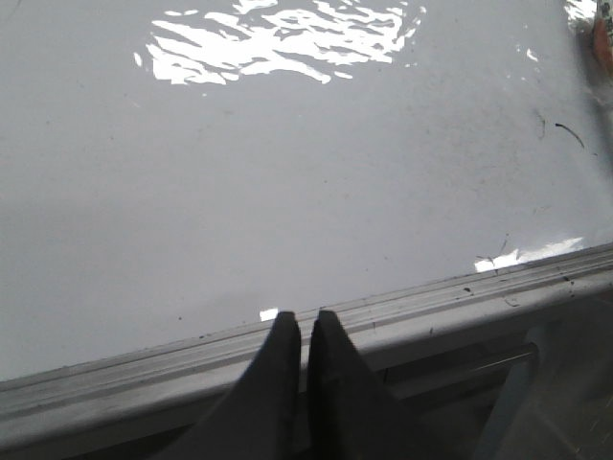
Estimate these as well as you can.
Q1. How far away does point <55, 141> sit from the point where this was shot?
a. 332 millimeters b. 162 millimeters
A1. b. 162 millimeters

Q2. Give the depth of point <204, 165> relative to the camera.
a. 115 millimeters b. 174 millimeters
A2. b. 174 millimeters

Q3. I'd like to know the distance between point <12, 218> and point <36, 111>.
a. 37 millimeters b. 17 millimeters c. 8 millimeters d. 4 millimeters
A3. a. 37 millimeters

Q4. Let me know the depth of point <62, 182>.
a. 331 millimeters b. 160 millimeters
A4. b. 160 millimeters

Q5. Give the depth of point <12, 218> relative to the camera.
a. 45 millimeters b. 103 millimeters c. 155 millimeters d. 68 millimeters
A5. c. 155 millimeters

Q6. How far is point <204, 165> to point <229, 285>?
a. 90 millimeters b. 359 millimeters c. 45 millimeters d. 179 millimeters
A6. c. 45 millimeters

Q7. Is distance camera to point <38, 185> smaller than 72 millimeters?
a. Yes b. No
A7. b. No

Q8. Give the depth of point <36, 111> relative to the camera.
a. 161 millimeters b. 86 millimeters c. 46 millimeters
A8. a. 161 millimeters

